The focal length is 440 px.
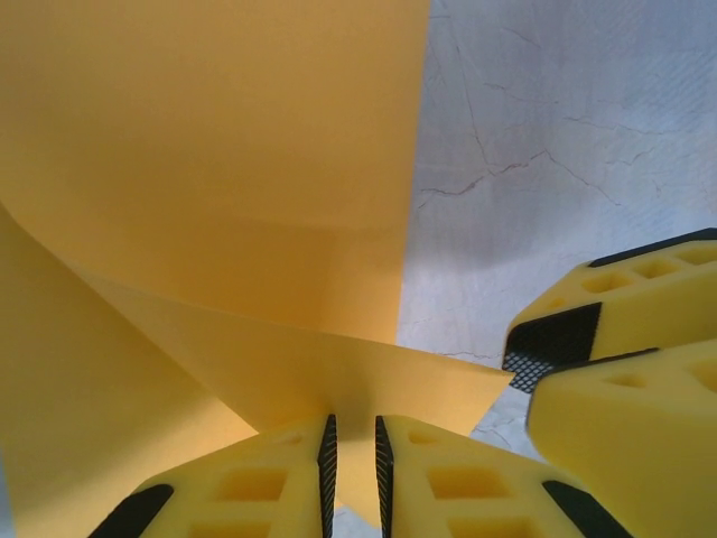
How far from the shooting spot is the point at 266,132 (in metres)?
0.092

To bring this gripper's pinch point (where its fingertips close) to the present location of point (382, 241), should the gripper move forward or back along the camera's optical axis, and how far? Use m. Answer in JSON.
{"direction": "forward", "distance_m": 0.030}

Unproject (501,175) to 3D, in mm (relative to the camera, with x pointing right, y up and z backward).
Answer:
(51, 33, -151)

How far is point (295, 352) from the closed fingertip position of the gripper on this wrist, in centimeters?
2.2

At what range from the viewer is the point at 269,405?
0.323 ft

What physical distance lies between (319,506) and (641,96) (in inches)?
9.22

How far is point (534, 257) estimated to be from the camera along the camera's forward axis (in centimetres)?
18.2

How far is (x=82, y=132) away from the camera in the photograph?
7.2cm

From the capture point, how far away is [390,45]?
0.351ft

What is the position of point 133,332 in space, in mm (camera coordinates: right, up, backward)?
(-43, -12, -86)

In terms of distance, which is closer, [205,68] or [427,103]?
[205,68]

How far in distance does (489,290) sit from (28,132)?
0.145 metres

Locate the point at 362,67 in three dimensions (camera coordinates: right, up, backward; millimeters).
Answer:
(2, 48, -103)

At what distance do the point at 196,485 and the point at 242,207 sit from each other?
0.054 metres

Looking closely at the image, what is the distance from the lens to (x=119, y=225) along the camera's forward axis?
79mm

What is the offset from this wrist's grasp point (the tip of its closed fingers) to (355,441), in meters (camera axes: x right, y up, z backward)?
(0.000, -0.007, -0.015)

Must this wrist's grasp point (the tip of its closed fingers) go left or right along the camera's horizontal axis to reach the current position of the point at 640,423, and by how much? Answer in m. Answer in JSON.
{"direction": "right", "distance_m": 0.044}

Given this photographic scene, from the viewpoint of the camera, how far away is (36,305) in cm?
7.4

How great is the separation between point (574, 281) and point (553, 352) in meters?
0.022

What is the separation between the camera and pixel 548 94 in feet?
0.516

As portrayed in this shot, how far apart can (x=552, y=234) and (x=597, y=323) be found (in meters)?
0.094

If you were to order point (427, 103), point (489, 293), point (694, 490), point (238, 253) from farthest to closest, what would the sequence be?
point (489, 293) > point (427, 103) > point (238, 253) > point (694, 490)

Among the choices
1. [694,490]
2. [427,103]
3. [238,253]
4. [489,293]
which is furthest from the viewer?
[489,293]

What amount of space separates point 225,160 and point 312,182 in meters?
0.022

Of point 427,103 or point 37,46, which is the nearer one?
point 37,46

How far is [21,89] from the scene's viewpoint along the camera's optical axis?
66 mm
